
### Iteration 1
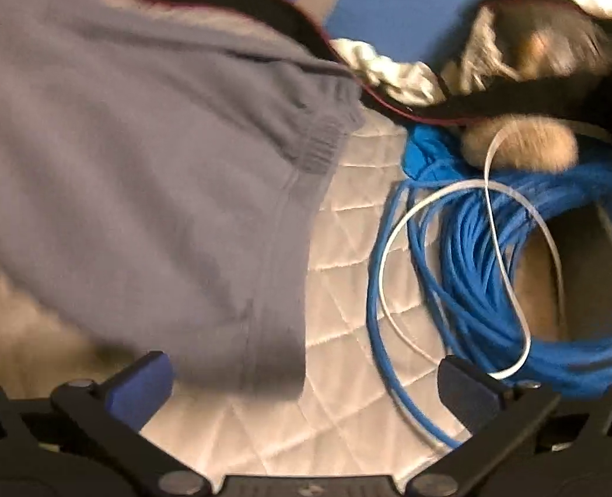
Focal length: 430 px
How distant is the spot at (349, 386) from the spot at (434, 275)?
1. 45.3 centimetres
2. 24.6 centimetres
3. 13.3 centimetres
3.

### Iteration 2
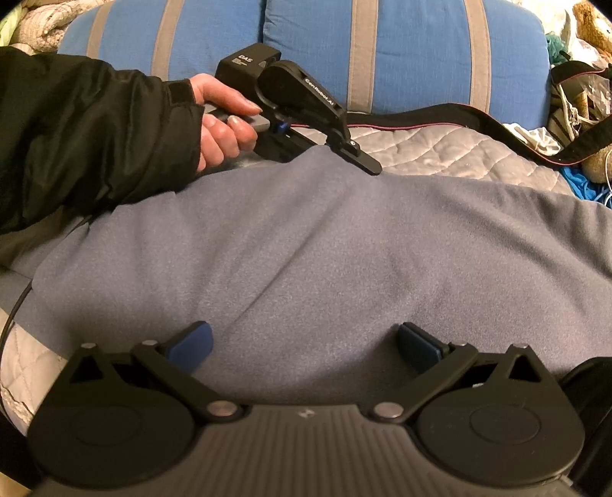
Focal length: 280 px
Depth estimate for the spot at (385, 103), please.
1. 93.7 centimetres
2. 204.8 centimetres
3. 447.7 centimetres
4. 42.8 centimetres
4.
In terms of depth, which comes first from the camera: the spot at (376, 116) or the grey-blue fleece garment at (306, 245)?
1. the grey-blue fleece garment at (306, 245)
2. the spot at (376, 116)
1.
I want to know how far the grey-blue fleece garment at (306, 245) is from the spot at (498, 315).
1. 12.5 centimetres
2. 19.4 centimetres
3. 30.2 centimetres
1.

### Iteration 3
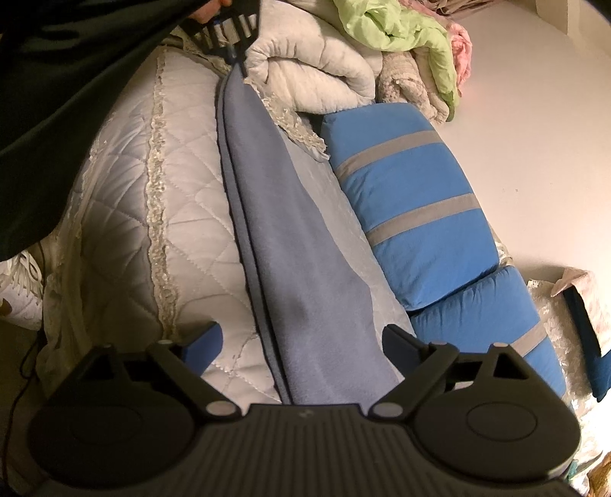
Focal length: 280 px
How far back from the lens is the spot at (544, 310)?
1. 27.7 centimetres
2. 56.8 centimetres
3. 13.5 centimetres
2.
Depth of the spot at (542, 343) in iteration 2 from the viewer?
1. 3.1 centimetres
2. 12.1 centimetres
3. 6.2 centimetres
2.
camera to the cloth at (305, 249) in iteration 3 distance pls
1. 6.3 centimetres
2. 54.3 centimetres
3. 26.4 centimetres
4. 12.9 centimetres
3.
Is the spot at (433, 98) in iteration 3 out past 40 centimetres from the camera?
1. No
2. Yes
2.
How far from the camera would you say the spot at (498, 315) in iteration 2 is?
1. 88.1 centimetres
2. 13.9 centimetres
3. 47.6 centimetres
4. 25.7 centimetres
2.
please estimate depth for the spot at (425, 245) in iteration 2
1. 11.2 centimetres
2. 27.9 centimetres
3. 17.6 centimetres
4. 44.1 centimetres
3.
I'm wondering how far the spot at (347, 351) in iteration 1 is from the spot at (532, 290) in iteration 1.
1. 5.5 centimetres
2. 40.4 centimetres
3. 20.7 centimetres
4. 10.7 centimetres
3.
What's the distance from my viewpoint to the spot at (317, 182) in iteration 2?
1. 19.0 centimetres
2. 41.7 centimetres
1.
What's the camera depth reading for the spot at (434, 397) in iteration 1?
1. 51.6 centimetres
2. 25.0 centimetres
2.
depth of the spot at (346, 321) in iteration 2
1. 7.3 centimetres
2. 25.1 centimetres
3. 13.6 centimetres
3.
